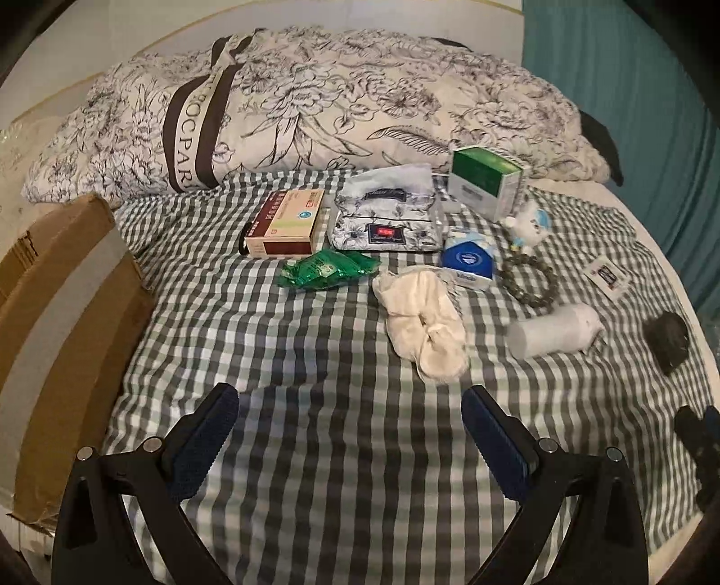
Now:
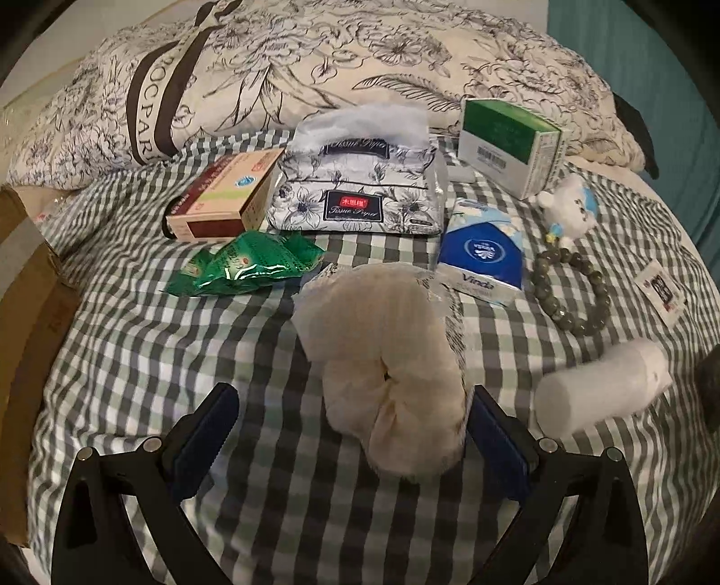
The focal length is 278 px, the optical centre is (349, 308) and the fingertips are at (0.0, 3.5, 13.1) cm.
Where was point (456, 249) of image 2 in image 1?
[451, 259]
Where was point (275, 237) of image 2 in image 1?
[340, 253]
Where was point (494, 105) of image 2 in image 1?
[473, 153]
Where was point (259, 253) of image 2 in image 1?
[337, 262]
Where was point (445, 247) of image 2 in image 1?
[444, 258]
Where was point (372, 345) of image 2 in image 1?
[417, 306]
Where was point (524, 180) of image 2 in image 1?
[495, 208]
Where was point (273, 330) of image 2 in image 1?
[352, 308]
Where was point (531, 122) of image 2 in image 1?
[500, 166]
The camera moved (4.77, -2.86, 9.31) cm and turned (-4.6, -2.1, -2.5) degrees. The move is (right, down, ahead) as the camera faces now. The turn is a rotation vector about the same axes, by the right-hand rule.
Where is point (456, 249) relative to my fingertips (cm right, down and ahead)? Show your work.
Same point in image 1: (451, 259)
Lens distortion: too large to triangulate
Depth by eye ≈ 14.7 cm
Right of the camera ≈ 6.0 cm
Down from the camera ≈ -3.3 cm
Offset = (right, down, depth) − fingertips = (6.0, -3.3, 14.7) − (0.0, 3.5, 13.1) = (6.0, -6.8, 1.6) cm
Between the fingers? no
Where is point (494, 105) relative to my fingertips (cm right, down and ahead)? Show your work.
Same point in image 1: (473, 153)
Lens distortion: too large to triangulate
Depth by eye ≈ 18.0 cm
Right of the camera ≈ 13.4 cm
Down from the camera ≈ -18.8 cm
Offset = (right, down, depth) − fingertips = (13.4, -18.8, 18.0) − (0.0, 3.5, 13.1) = (13.4, -22.3, 4.9) cm
Between the fingers? no
